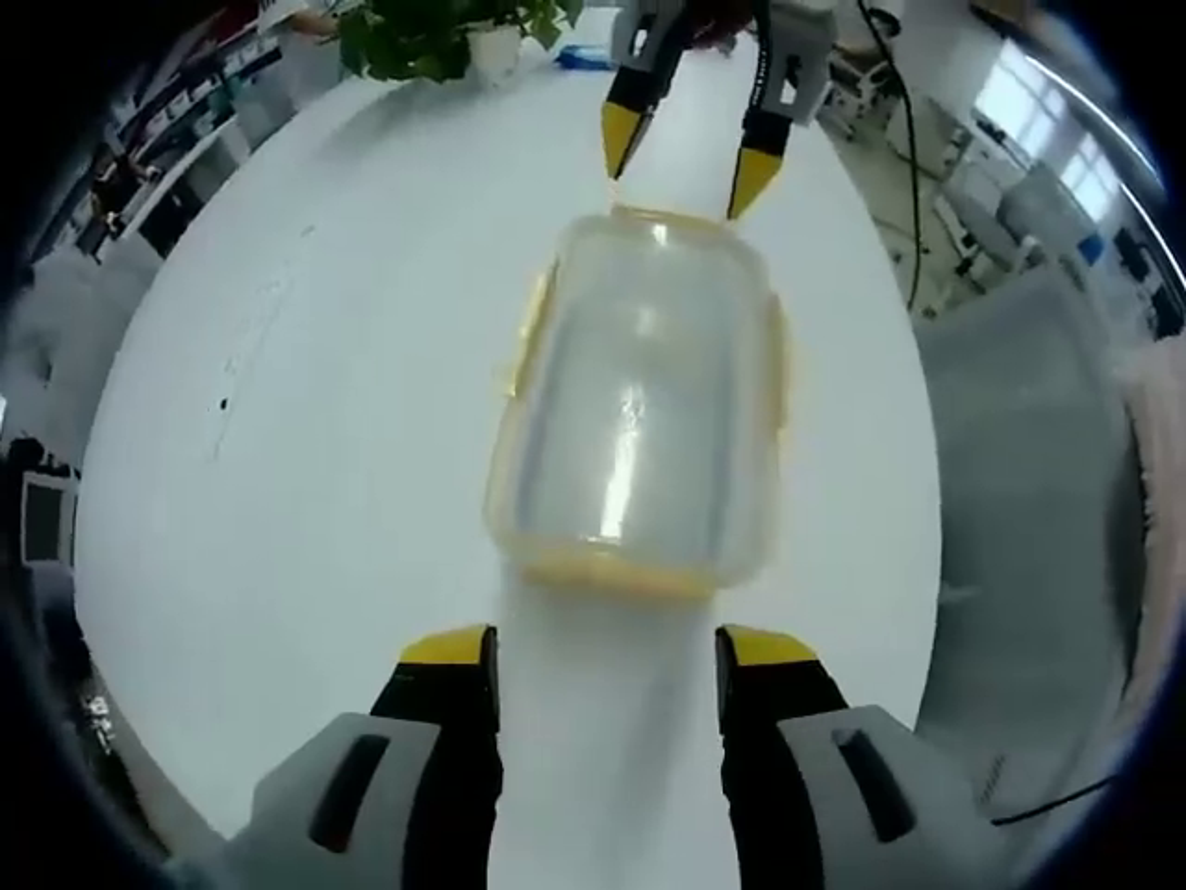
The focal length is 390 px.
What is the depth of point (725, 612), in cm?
19.0
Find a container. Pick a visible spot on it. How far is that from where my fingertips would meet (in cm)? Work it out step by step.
Where the fingertips would meet: at (597, 597), depth: about 12.4 cm
Container: at (636, 462), depth: about 21.5 cm
Forward = object depth - fingertip depth = 21.5 - 12.4 = 9.1 cm
Right of the fingertips: about 1.9 cm
Down from the fingertips: about -4.1 cm
Distance = sqrt(forward^2 + right^2 + down^2) = sqrt(9.1^2 + 1.9^2 + (-4.1)^2) = 10.2 cm
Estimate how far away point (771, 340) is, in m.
0.245
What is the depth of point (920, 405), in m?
0.236
